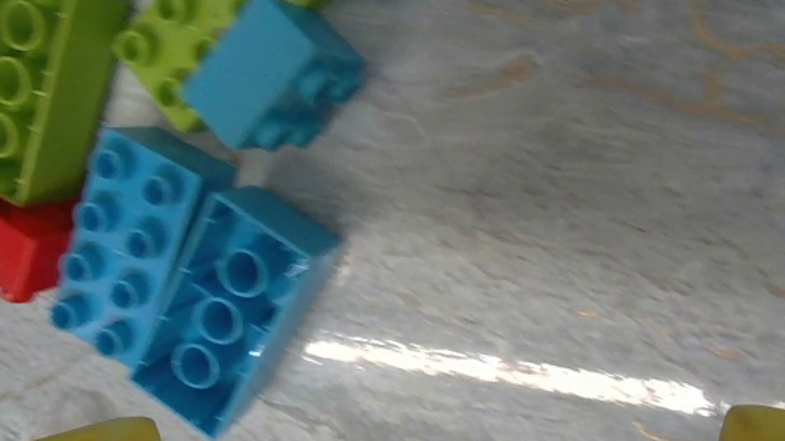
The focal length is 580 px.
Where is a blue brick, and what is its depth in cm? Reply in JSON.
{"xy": [256, 261], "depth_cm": 14.9}
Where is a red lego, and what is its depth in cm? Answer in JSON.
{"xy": [12, 246], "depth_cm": 15.4}
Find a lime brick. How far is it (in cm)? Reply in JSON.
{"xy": [36, 61], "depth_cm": 15.8}
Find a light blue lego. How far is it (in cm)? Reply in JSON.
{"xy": [265, 91], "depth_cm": 13.0}
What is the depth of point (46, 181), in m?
0.161
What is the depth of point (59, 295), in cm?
16.7
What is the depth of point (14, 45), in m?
0.153
